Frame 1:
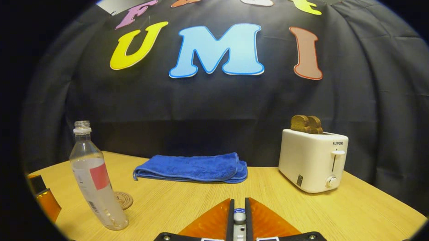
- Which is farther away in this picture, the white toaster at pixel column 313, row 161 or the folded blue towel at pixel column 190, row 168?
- The folded blue towel
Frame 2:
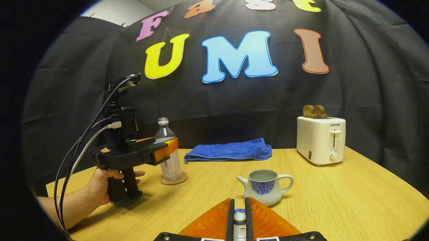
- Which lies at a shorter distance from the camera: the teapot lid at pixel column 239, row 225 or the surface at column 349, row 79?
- The teapot lid at pixel column 239, row 225
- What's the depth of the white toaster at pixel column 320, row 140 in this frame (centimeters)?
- 34.6 centimeters
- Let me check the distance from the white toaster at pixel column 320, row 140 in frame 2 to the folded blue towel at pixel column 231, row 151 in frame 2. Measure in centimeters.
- 34.1 centimeters
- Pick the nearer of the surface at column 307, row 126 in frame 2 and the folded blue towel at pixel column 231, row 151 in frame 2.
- The surface at column 307, row 126 in frame 2
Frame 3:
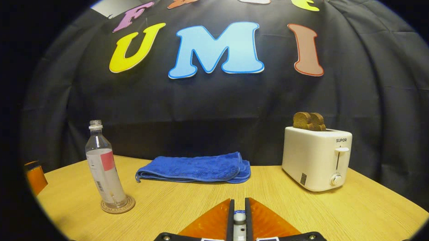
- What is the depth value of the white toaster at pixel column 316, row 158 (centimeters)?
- 25.1 centimeters
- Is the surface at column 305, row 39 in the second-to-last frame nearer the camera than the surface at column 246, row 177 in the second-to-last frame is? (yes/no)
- No
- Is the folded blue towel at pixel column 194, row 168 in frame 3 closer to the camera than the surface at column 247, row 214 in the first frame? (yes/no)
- No
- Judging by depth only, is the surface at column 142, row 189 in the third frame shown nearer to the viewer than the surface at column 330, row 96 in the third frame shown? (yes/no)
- Yes
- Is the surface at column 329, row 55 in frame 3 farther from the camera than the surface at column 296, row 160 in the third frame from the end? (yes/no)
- Yes
